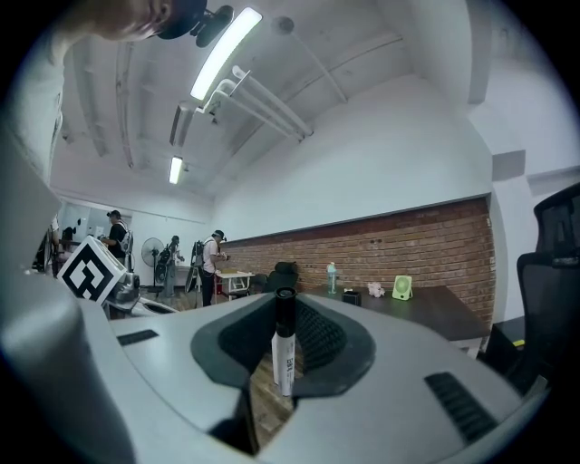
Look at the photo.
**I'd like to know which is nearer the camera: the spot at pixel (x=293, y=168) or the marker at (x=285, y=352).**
The marker at (x=285, y=352).

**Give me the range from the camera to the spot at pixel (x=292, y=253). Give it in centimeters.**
193.8 centimeters.

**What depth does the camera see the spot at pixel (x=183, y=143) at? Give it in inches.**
68.2 inches.

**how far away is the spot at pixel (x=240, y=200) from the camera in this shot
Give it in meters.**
3.034 meters.

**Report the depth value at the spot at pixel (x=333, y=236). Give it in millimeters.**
1543 millimeters.

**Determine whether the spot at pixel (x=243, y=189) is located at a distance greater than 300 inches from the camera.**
No.

